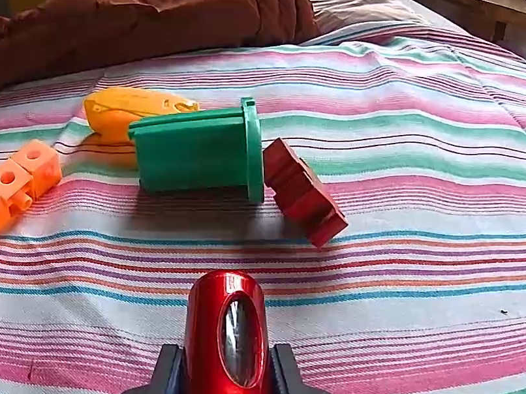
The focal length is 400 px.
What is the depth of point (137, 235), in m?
0.171
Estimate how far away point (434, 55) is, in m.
0.313
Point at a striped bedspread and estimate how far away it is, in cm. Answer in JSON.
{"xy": [463, 317], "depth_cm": 13.2}
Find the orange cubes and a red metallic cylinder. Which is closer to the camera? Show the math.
Orange cubes: at (2, 190), depth ≈ 17.0 cm
Red metallic cylinder: at (228, 382), depth ≈ 9.9 cm
Compare the depths: 9.9 < 17.0
Closer: red metallic cylinder
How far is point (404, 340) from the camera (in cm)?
12.8
